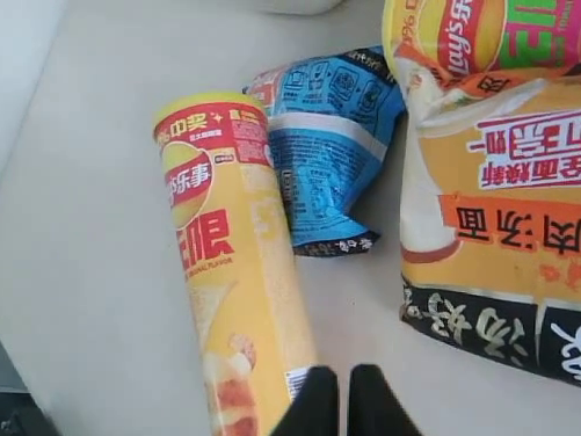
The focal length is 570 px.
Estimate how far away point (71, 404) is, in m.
0.560
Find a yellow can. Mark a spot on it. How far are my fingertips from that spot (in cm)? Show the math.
Where the fingertips would meet: pixel (342, 405), depth ~ 12.0 cm
Yellow can: pixel (237, 278), depth ~ 30.5 cm
Ahead = object depth - fingertip depth = 30.5 - 12.0 = 18.5 cm
Right of the fingertips ~ -5.7 cm
Down from the fingertips ~ -1.9 cm
Straight-line distance = sqrt(ahead**2 + right**2 + down**2) = sqrt(18.5**2 + (-5.7)**2 + (-1.9)**2) = 19.5 cm
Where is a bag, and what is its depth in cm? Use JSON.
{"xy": [556, 220], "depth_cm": 21.0}
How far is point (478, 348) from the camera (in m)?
0.260
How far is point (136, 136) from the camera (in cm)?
61.1
